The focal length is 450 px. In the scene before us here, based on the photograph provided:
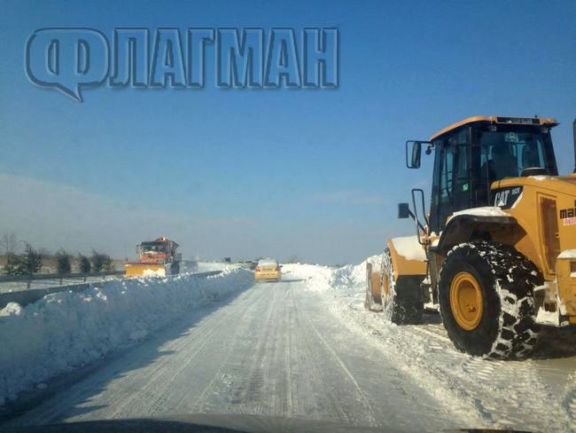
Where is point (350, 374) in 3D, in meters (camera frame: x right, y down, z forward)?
(0.76, 1.91, 5.43)

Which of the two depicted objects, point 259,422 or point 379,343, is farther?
point 379,343

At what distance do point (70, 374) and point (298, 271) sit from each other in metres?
44.0

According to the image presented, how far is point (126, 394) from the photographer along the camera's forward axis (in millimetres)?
4668

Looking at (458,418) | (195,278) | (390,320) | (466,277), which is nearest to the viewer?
(458,418)

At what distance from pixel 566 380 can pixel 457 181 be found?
12.0 feet

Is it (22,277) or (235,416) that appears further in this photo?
(22,277)

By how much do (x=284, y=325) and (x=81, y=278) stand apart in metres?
31.0

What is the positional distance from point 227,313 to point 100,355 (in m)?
5.43

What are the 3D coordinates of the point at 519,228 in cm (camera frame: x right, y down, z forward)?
(310, 16, 602)

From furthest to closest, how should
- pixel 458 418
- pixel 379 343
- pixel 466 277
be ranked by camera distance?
pixel 379 343
pixel 466 277
pixel 458 418

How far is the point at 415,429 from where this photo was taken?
11.6 feet

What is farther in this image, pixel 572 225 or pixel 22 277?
pixel 22 277

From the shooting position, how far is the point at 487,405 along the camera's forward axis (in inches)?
163

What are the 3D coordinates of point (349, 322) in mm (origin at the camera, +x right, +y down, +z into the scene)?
(1359, 2336, 9906)

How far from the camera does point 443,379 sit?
196 inches

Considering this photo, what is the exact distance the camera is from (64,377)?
5.46 m

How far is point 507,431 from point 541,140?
5.96m

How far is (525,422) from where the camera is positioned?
3670mm

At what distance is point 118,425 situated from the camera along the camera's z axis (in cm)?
282

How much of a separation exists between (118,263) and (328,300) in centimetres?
6473

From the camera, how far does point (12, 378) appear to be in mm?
5164

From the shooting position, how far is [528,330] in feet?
16.9
